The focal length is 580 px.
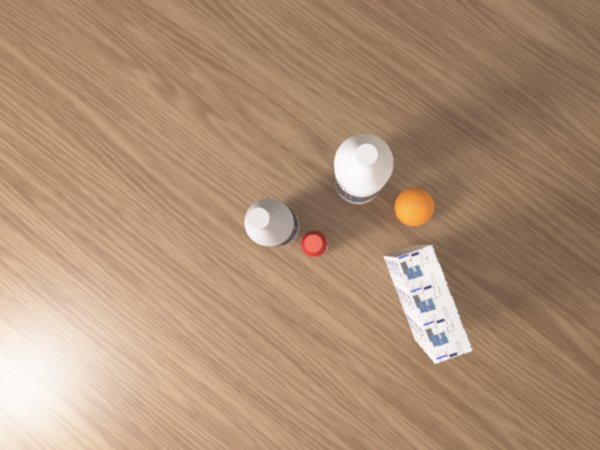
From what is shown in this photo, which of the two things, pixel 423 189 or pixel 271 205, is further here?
pixel 423 189

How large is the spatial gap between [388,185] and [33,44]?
757 millimetres

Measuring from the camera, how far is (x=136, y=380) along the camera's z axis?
43.91 inches

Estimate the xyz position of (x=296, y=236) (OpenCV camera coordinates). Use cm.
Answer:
(-0.6, 2.1, 110.4)

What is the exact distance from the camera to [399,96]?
43.50 inches

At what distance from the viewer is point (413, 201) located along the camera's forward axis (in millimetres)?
1032

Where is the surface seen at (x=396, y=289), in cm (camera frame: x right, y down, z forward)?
(17.8, 11.9, 107.3)

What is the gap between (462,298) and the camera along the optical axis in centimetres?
108.3

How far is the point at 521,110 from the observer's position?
109.0cm

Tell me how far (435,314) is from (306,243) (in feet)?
0.806

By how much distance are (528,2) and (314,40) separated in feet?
1.330

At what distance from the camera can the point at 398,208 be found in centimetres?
104.8

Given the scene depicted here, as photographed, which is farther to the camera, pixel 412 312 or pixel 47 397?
pixel 47 397

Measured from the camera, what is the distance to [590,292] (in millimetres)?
1069

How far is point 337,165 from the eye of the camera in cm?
86.5

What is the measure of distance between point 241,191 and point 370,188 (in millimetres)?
334

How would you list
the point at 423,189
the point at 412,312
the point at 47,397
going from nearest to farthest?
the point at 412,312 < the point at 423,189 < the point at 47,397
